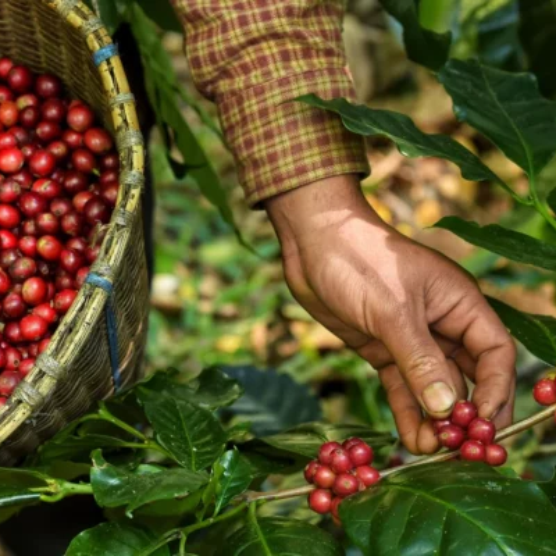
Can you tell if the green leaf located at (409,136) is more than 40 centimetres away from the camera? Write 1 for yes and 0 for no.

1

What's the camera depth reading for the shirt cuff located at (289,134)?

93.7 centimetres.

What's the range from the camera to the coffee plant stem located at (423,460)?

85.8 centimetres.

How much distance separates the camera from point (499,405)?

87.2 centimetres.

